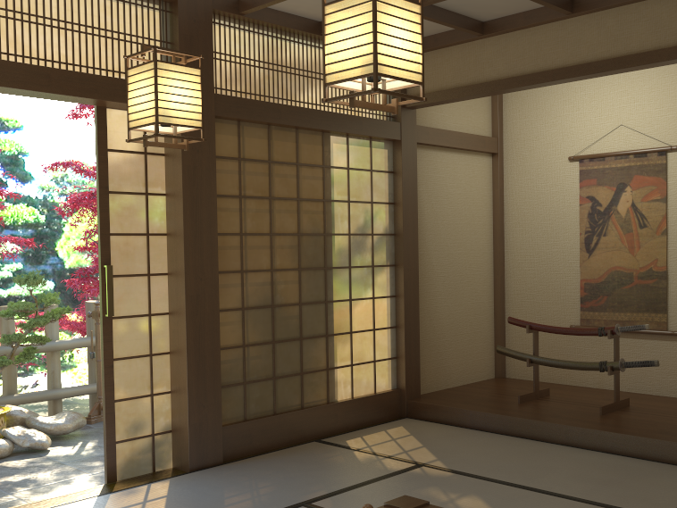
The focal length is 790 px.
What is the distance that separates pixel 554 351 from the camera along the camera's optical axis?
22.8ft

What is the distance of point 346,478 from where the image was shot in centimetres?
465

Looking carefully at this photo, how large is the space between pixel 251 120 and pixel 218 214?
0.67 meters

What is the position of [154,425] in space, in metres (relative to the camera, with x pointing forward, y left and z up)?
(4.97, 1.15, -1.07)

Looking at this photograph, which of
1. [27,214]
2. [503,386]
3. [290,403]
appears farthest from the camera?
[27,214]

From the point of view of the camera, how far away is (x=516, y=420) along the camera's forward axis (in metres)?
5.61

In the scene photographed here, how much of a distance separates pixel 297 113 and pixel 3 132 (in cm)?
634

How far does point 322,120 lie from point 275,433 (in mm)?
2241

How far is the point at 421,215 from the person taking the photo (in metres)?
6.60

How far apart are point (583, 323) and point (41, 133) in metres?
7.53

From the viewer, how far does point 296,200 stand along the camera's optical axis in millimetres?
5667

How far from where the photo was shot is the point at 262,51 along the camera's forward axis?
17.9ft

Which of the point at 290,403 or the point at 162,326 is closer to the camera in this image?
the point at 162,326

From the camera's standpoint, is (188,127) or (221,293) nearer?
(188,127)

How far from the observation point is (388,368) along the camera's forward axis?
633cm

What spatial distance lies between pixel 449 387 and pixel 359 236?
5.58 ft

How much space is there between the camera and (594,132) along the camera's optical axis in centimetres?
667

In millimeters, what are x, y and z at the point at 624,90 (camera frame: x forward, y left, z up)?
(6465, -2358, 1346)

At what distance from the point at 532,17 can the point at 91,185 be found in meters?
7.31

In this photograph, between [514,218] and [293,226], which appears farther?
[514,218]

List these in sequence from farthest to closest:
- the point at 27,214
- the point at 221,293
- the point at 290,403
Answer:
the point at 27,214 > the point at 290,403 > the point at 221,293

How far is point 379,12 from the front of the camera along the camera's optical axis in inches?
90.8

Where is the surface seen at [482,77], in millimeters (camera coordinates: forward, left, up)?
(5844, -1066, 1305)
